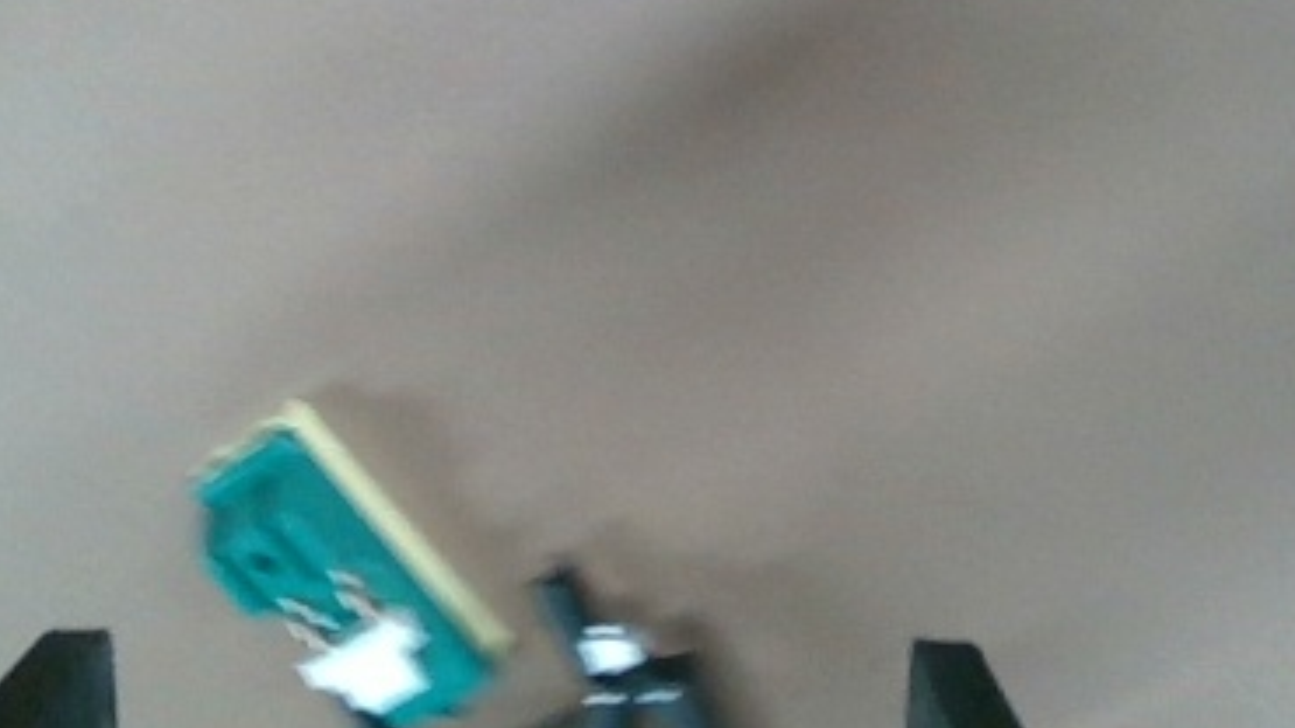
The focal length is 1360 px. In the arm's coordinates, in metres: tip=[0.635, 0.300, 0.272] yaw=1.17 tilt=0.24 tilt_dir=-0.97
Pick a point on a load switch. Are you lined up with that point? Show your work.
Load switch: pixel (323, 547)
Where the gripper would land: (687, 90)
Gap right in the image ≈ -0.115 m
Gap up in the image ≈ -0.146 m
Image right, in the arm's axes = (cos(yaw), sin(yaw)) = (cos(1.17), sin(1.17)) = (0.390, 0.921)
Image up, in the arm's axes = (-sin(yaw), cos(yaw)) = (-0.921, 0.390)
Move = gap right × image right + gap up × image up = -0.115 × (0.390, 0.921) + (-0.146) × (-0.921, 0.390) = (0.090, -0.163) m
Target = tip + move = (0.635, 0.300) + (0.090, -0.163) = (0.725, 0.137) m
Distance to move = √(0.090² + (-0.163)²) = 0.186 m
Lined up (within 0.02 m)? 0.186 ≥ 0.02, so no
